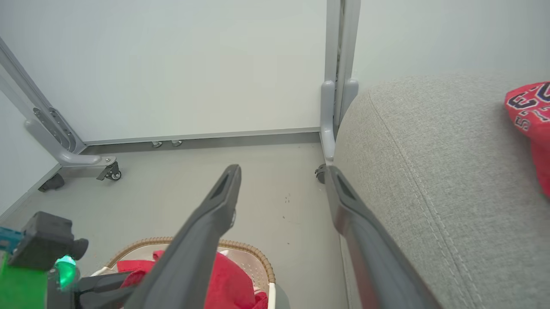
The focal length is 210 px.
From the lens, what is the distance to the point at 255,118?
71.5 centimetres

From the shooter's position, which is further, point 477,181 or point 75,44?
point 75,44

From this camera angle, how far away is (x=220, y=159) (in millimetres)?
771

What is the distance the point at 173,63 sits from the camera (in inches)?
24.09

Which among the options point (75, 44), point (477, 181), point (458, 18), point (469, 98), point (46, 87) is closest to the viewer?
point (477, 181)

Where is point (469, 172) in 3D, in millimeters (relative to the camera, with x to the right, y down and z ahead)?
(168, 16, 176)

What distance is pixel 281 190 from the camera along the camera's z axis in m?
0.63

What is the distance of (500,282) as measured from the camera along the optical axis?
0.12 metres

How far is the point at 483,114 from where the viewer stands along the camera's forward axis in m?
0.22

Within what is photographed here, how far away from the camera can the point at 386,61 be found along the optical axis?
0.57 m

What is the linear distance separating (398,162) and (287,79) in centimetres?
47.1

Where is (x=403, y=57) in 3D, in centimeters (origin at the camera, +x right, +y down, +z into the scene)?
(35.2, -26.3, 56.3)

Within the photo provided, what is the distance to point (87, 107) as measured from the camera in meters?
0.72

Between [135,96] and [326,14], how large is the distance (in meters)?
0.63

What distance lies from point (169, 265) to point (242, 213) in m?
0.54

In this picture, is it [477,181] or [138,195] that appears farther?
[138,195]

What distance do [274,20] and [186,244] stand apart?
59.3 cm

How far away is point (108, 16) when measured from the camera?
1.764ft

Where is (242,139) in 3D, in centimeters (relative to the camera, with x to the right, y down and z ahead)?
(-12.9, -5.8, 84.6)

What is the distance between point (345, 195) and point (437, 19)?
658mm

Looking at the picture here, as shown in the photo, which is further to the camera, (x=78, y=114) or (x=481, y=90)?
(x=78, y=114)

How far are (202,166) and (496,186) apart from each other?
732 mm

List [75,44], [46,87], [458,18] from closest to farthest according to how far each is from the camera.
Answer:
1. [458,18]
2. [75,44]
3. [46,87]
